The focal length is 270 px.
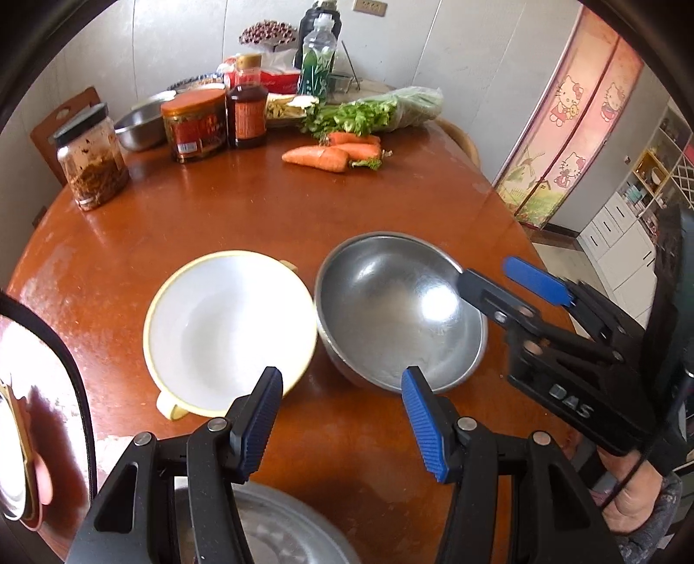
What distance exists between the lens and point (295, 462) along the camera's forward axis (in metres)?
0.155

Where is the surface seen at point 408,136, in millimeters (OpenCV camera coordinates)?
(131, -342, 458)

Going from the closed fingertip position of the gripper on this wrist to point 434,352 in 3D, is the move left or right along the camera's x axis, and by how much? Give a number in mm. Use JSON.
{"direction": "right", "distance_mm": 61}

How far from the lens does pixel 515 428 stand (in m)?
0.190

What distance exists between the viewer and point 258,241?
0.806 ft

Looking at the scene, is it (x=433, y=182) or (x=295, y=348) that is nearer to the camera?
(x=295, y=348)

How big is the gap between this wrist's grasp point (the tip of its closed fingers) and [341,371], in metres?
0.016

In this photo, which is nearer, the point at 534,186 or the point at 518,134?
the point at 518,134

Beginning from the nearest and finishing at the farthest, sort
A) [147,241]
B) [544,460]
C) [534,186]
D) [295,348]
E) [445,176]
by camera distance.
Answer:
[544,460] < [295,348] < [147,241] < [445,176] < [534,186]

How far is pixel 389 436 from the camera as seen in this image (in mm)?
175

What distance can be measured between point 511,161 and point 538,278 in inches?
64.77

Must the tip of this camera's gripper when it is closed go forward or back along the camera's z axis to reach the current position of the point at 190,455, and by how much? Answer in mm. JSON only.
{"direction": "back", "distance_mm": 72}

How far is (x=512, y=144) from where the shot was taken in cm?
112.4

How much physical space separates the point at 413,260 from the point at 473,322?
0.063m

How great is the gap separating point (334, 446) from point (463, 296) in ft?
0.425

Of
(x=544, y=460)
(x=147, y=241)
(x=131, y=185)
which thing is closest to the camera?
(x=544, y=460)

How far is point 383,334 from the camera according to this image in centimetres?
17.0

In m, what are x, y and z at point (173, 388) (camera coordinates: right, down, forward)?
(-0.101, 0.050, 0.127)

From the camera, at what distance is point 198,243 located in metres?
0.233

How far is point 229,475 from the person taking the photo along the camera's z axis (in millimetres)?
61

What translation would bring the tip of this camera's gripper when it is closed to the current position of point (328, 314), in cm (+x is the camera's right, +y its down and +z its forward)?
(-0.9, -2.8, 2.5)

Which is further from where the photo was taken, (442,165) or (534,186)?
(534,186)

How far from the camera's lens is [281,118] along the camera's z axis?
356mm

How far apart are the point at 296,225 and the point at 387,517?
27.5 cm

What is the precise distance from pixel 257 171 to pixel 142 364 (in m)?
0.270

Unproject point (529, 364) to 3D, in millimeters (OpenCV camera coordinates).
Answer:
(74, 25, 86)

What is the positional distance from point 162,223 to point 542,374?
0.345 metres
